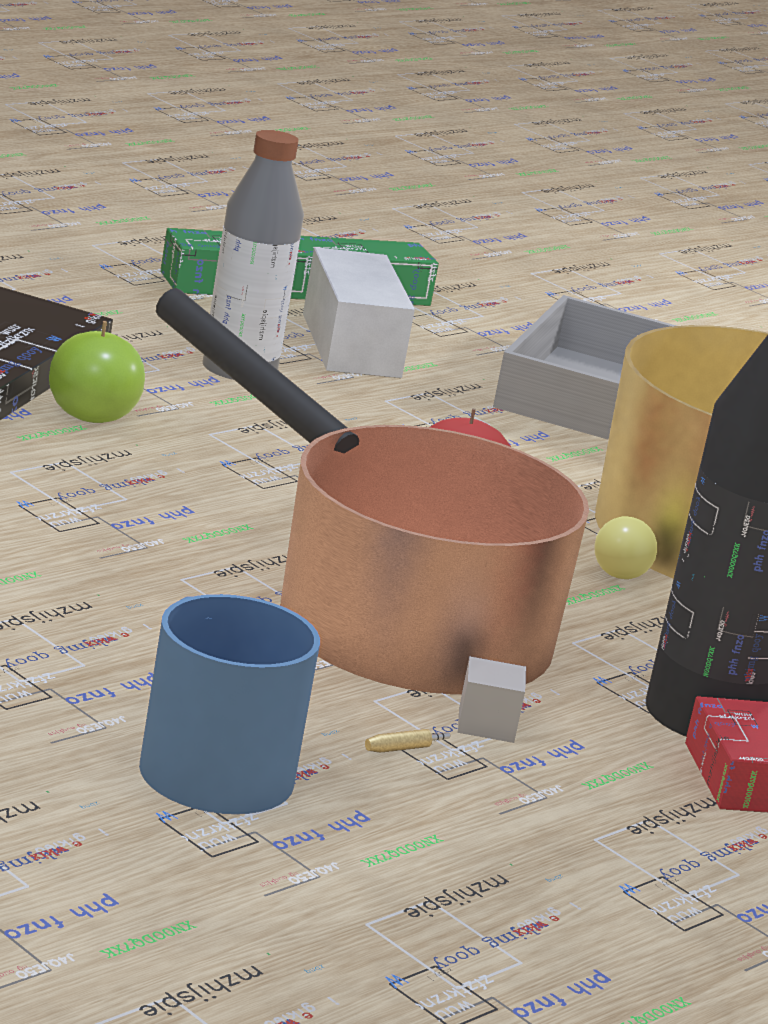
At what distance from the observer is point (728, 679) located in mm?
1572

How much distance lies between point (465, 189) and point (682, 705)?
3.386ft

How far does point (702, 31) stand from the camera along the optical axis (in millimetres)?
3318

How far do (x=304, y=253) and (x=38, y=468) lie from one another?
1.455 ft

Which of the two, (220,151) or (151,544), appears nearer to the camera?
(151,544)

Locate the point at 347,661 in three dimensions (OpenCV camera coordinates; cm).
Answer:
(-2.1, 8.5, 159.1)

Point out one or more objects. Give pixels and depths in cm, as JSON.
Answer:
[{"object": "bottle", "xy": [260, 249], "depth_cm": 195.0}, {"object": "mug", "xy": [228, 708], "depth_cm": 139.6}]

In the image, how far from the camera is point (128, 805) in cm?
141.1

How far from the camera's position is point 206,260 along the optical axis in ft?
7.00

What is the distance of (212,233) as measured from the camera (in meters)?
2.17

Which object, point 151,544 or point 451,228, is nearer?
point 151,544

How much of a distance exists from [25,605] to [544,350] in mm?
641

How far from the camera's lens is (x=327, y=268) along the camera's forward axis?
6.819ft

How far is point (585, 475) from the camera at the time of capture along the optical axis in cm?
193.6

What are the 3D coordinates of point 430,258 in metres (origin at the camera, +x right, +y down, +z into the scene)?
(0.037, -0.199, 2.204)

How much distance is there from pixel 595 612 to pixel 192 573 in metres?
0.25

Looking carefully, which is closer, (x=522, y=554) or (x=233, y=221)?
(x=522, y=554)

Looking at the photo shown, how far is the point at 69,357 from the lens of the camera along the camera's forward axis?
1.84m
